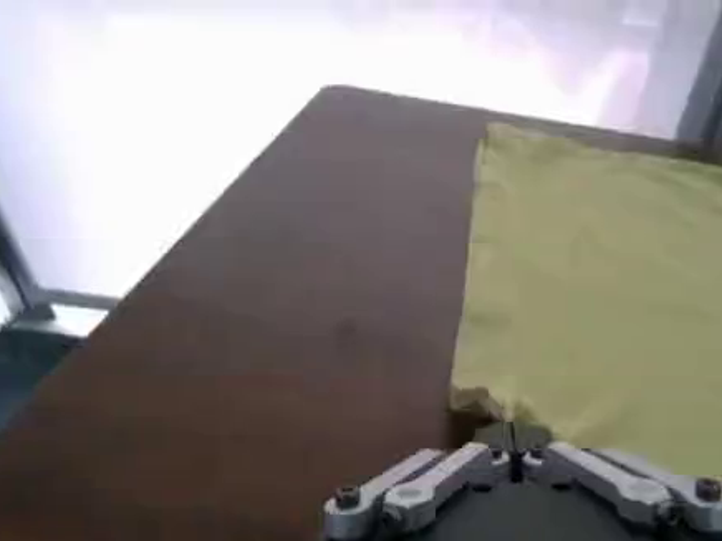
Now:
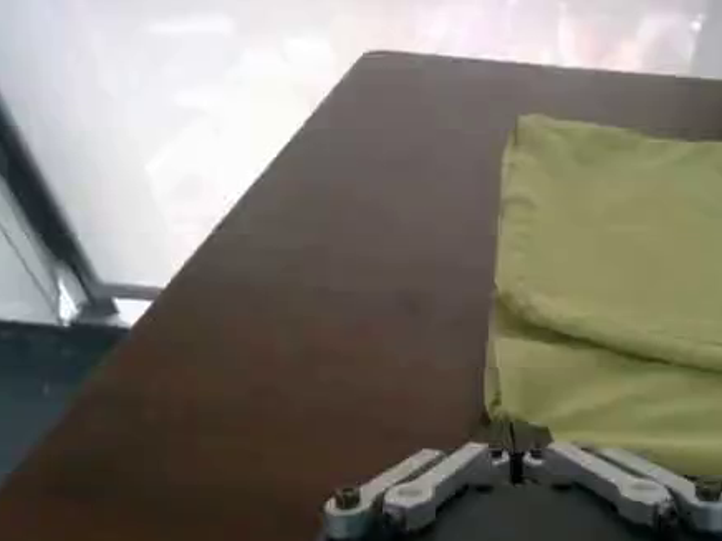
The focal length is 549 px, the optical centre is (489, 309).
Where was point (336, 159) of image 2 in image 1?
[293, 193]
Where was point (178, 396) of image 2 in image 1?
[128, 412]
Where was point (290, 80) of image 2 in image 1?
[254, 104]
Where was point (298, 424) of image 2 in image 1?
[240, 442]
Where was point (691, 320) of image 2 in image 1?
[600, 361]
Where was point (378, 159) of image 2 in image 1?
[332, 195]
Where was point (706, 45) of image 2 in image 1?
[647, 103]
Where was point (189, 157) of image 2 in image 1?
[145, 170]
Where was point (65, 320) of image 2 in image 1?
out of view
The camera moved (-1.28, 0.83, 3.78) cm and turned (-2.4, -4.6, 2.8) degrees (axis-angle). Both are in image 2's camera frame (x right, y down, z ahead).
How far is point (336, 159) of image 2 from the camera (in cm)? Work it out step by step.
In image 1: (293, 193)
Lens distortion: small
With the camera's turn undone = (293, 193) rotated by (2.4, 4.6, -2.8) degrees = (334, 181)
Shift in y = 181 - 159 = 22 px
Pixels from centre = 181 - 309 = -128 px
Depth = (focal length · move down - pixels from centre · move ahead) / shift = (549 · 0.83 - (-128) · 3.78) / 22 = (455.67 - (-483.84)) / 22 = 939.51 / 22 = 42.7 cm
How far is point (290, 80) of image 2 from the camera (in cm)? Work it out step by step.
In image 1: (254, 104)
Lens distortion: small
With the camera's turn undone = (254, 104) rotated by (2.4, 4.6, -2.8) degrees = (291, 95)
Shift in y = 95 - 80 = 15 px
Pixels from centre = 95 - 309 = -214 px
Depth = (focal length · move down - pixels from centre · move ahead) / shift = (549 · 0.83 - (-214) · 3.78) / 15 = (455.67 - (-808.92)) / 15 = 1264.59 / 15 = 84.3 cm
